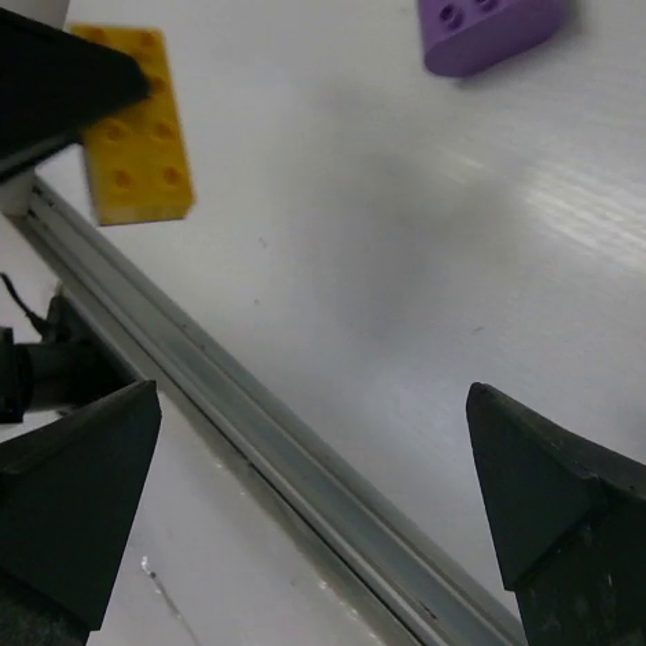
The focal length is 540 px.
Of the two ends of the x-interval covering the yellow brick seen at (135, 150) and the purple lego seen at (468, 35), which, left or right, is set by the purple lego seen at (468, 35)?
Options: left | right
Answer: right
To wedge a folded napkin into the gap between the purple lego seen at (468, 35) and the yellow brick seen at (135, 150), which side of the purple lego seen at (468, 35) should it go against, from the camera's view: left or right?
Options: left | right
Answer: left
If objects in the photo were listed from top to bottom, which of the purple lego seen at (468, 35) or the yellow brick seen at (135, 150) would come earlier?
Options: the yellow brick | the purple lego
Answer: the purple lego
